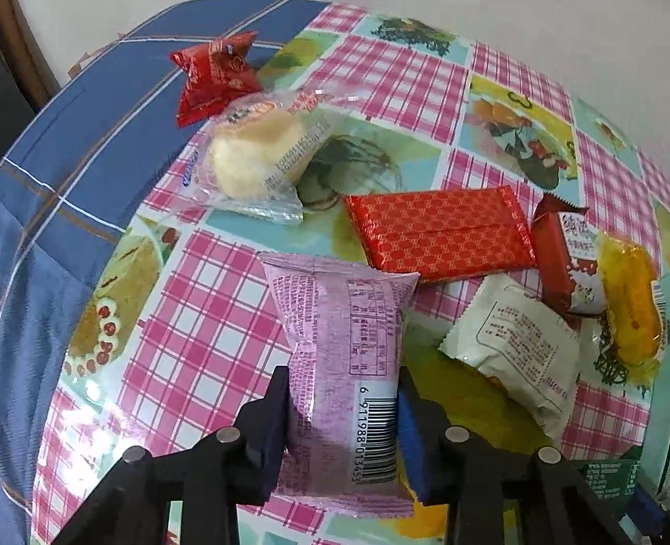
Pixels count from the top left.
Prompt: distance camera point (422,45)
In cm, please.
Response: ~24.8 centimetres.

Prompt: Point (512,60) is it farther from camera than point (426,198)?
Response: Yes.

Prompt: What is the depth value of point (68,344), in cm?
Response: ~13.5 centimetres.

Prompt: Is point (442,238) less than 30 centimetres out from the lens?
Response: Yes.

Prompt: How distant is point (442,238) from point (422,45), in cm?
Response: ~22.8 centimetres.

